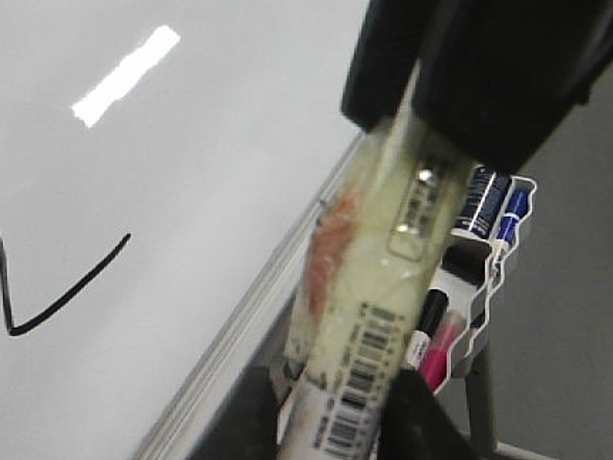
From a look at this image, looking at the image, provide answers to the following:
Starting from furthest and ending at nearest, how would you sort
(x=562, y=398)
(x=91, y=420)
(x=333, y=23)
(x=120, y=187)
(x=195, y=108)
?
(x=562, y=398) → (x=333, y=23) → (x=195, y=108) → (x=120, y=187) → (x=91, y=420)

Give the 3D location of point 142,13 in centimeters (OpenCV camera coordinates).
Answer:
(-6.9, -9.2, 30.1)

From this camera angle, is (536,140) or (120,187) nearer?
(536,140)

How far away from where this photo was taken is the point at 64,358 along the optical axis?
0.819 feet

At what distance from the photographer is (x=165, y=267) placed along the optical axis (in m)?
0.282

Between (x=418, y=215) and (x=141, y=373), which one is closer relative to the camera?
(x=418, y=215)

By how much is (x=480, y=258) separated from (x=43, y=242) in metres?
0.335

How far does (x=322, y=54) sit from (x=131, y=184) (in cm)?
13.8

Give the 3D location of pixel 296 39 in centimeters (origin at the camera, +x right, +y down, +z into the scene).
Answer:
(-0.5, -9.7, 35.8)

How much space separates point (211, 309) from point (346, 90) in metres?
0.202

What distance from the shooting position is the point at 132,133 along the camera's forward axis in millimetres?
286

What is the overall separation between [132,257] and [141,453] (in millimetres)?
72

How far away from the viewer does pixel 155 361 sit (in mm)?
271

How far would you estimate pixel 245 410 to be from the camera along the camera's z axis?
0.316 feet

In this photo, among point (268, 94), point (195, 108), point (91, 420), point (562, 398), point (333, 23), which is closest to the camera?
point (91, 420)

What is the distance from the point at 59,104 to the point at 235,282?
0.100 m

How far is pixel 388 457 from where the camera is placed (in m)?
0.091

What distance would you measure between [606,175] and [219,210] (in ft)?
4.517

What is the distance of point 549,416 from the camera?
1.143 m

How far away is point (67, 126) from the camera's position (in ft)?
0.883

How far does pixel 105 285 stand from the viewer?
0.869 feet

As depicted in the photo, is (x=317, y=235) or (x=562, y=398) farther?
(x=562, y=398)

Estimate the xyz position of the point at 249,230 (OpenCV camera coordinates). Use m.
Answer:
(-0.025, 0.000, 0.312)
